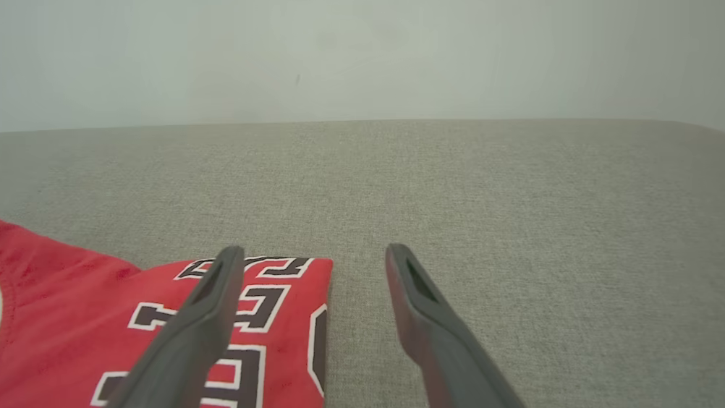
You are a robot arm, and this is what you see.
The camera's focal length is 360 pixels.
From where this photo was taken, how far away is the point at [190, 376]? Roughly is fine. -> about 0.06 m
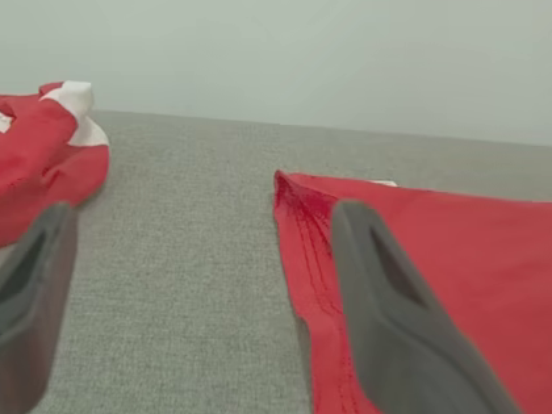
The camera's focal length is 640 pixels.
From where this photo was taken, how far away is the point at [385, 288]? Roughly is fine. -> about 0.09 m
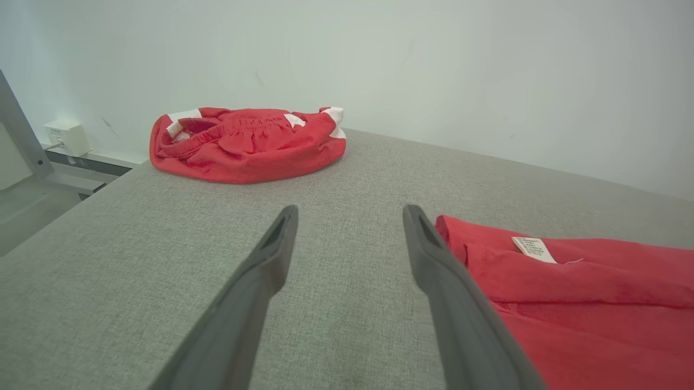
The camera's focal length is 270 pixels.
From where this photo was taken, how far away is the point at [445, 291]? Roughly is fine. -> about 0.07 m
